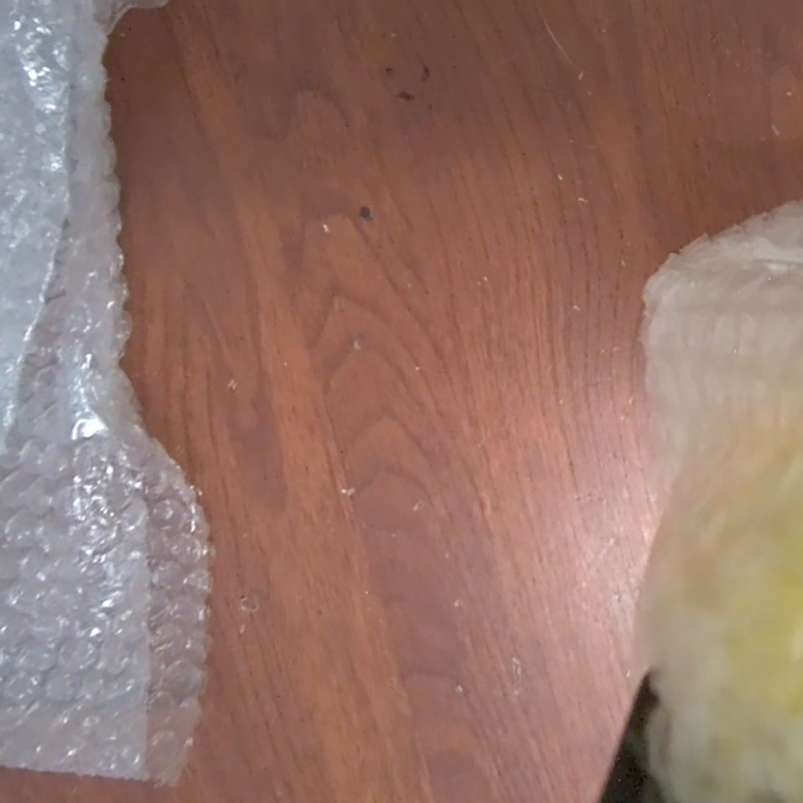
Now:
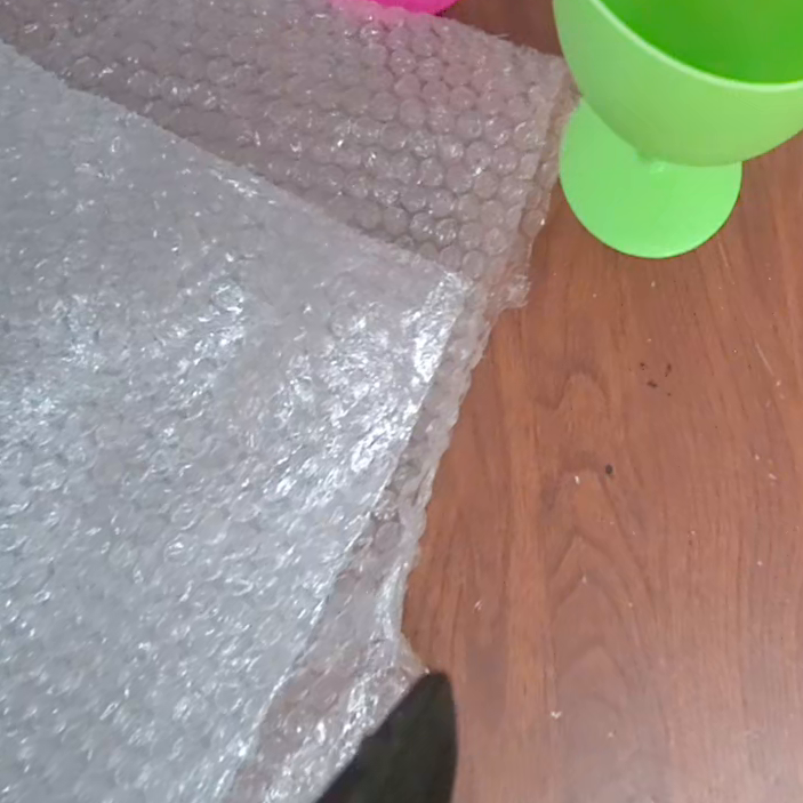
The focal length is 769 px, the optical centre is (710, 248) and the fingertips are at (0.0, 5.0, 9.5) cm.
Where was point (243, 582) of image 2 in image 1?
out of view
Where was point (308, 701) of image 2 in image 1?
[27, 505]
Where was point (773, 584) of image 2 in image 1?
[596, 330]
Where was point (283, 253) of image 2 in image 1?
out of view
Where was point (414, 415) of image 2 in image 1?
[60, 169]
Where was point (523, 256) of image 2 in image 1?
out of view
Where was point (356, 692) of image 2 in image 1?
[72, 494]
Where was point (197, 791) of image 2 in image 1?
out of view
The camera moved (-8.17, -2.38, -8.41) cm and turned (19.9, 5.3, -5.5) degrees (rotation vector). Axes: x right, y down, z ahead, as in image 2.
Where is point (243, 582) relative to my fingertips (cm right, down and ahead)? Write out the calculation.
Match in image 1: out of view, so can't triangulate
Estimated depth ≈ 24.9 cm
Right of the camera ≈ -15.2 cm
Down from the camera ≈ 10.1 cm
From the fingertips = (right, down, depth) − fingertips = (-15.2, 10.1, 24.9) − (0.0, 5.0, 9.5) = (-15.2, 5.1, 15.4) cm
Would closing now pinch that exact spot? no
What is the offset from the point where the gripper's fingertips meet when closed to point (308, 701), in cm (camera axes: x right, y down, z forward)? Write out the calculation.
Match in image 1: (27, 505)
Lens distortion: small
With the camera's turn undone = (27, 505) rotated by (-19.9, -5.3, 5.5) degrees = (-321, 808)
Disparity in x = -321 − 308 = -629 px
Pixels from centre = -321 − 710 = -1031 px
Depth = (focal length × move right − pixels from centre × move ahead) / disparity = (769 × (-8.17) − (-1031) × (-8.41)) / (-629) = (-6282.73 − 8670.71) / (-629) = -14953.44 / (-629) = 23.8 cm
Right of the camera ≈ -12.5 cm
Down from the camera ≈ 13.1 cm
From the fingertips = (right, down, depth) − fingertips = (-12.5, 13.1, 23.8) − (0.0, 5.0, 9.5) = (-12.5, 8.1, 14.3) cm
Would closing now pinch that exact spot? no
